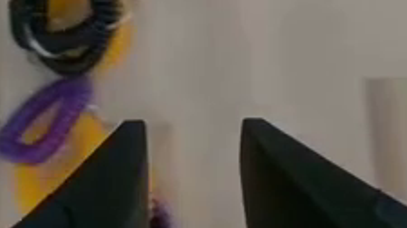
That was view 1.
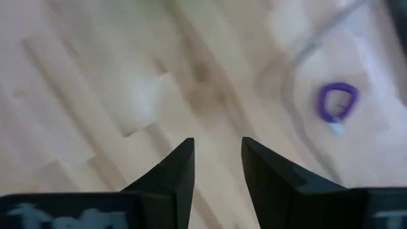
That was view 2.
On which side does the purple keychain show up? right
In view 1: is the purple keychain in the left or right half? left
